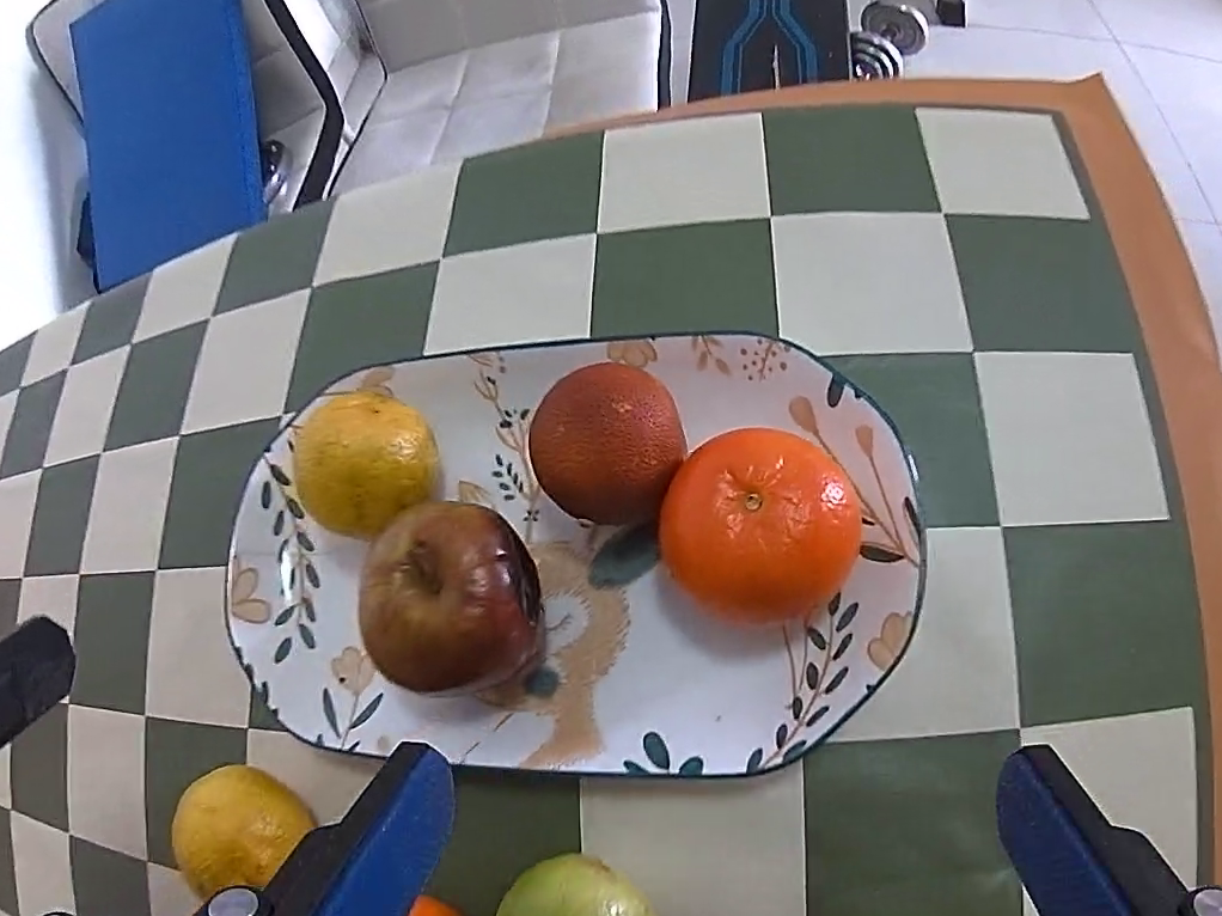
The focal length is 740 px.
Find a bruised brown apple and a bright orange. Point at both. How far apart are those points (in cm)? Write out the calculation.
Bruised brown apple: at (451, 586), depth ~ 20.9 cm
Bright orange: at (763, 511), depth ~ 21.2 cm
Offset in the image plane ~ 9.5 cm
Depth offset = 21.2 - 20.9 = 0.3 cm
Total distance = sqrt(offset in the image plane**2 + depth offset**2) = sqrt(9.5**2 + 0.3**2) = 9.5 cm
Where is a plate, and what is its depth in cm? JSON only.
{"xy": [643, 684], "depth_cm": 24.9}
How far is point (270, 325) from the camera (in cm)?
32.1
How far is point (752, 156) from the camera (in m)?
0.314
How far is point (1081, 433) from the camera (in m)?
0.264
